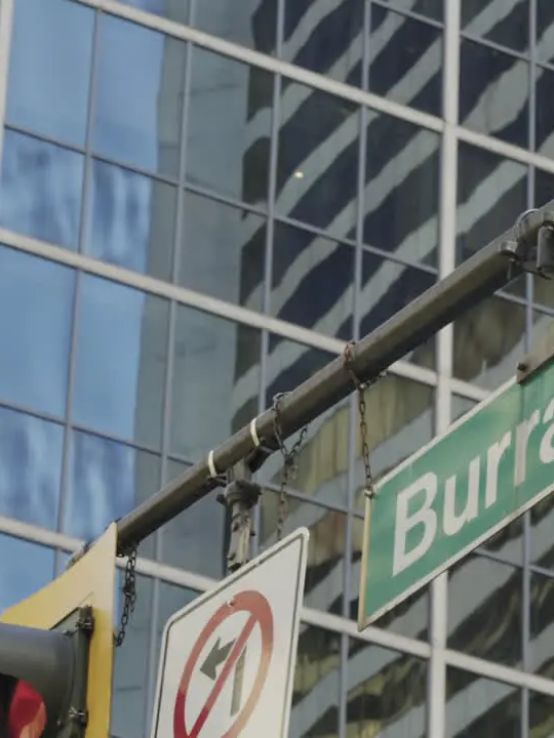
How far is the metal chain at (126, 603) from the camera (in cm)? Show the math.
Edges: (134, 548), (120, 646)
Actual span ≈ 34.9 cm
Apparent span = √((134 - 120)² + (646 - 548)²) = 99 px
Focal length ≈ 2890 px
Depth = focal length × actual span / apparent span = 2890 × 34.9 / 99 = 1018.8 cm
